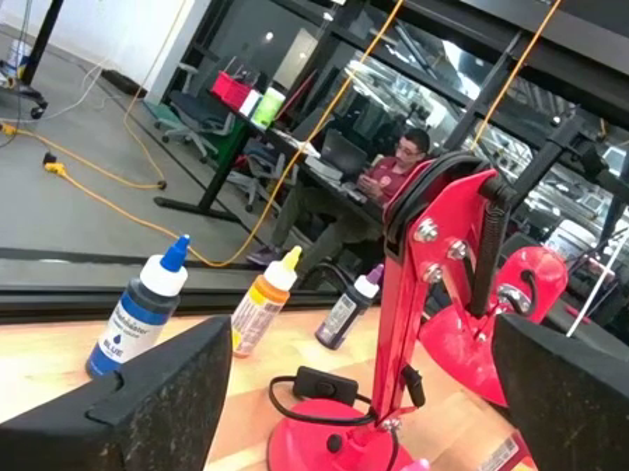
Input: Suppose a detector swapped the horizontal pixel positions of the orange bottle near [266, 299] and the blue bottle near [150, 299], with x growing rightward. Would the x-value it gives the orange bottle near [266, 299] be too small or too large?
Options: too large | too small
Output: too small
Input: After releasing the blue bottle near [150, 299], which way in the camera image should the wrist move to get to the orange bottle near [266, 299], left or right?
Options: left | right
Output: right
